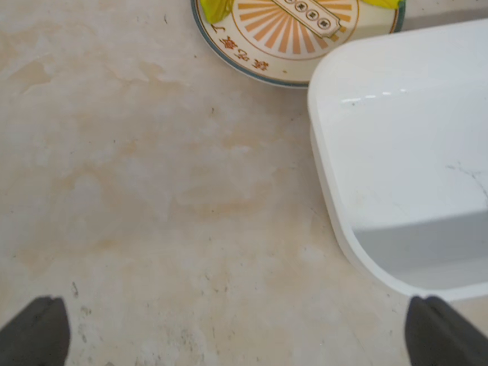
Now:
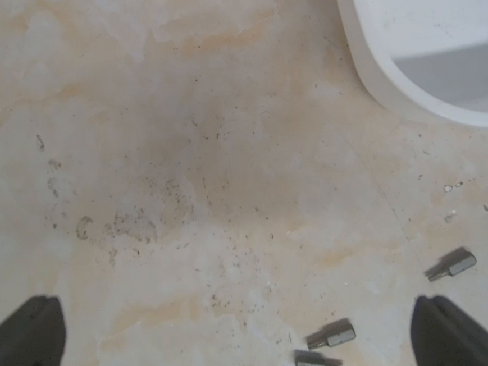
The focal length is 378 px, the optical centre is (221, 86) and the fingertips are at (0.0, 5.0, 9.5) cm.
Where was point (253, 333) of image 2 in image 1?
out of view
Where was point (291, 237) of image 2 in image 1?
out of view
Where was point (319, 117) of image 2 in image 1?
[308, 276]
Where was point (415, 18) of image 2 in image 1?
[377, 197]
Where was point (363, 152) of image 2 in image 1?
[344, 309]
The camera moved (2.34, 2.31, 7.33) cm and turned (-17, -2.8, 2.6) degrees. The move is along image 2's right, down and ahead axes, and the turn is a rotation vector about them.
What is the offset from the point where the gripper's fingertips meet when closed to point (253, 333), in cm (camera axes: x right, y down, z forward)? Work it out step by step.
Same point in image 1: out of view, so can't triangulate
Depth by eye: about 19.5 cm
Right of the camera: about 1.7 cm
Down from the camera: about 11.9 cm
From the fingertips = (right, down, depth) - fingertips = (1.7, 11.9, 19.5) - (0.0, 5.0, 9.5) = (1.7, 6.9, 10.0) cm
Between the fingers? no
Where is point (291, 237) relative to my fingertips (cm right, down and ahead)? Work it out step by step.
Same point in image 1: out of view, so can't triangulate
Depth by eye: about 20.2 cm
Right of the camera: about 3.7 cm
Down from the camera: about 7.5 cm
From the fingertips = (right, down, depth) - fingertips = (3.7, 7.5, 20.2) - (0.0, 5.0, 9.5) = (3.7, 2.5, 10.7) cm
Between the fingers? no
